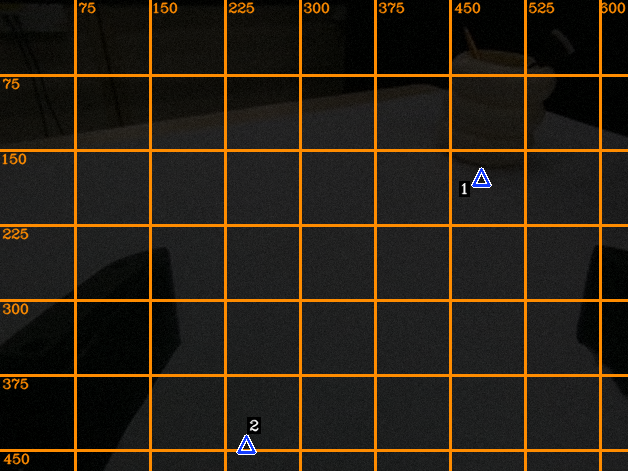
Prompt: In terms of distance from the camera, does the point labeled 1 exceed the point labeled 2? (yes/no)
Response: Yes.

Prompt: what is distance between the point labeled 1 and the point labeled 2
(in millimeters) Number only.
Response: 337

